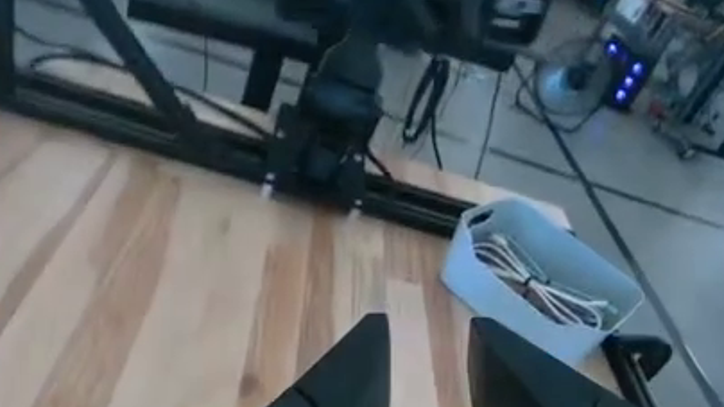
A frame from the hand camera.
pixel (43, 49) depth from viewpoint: 73 centimeters
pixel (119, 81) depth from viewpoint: 75 centimeters
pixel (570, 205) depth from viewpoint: 321 centimeters
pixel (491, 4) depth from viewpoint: 40 centimeters
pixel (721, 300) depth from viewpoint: 293 centimeters
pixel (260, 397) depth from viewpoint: 46 centimeters
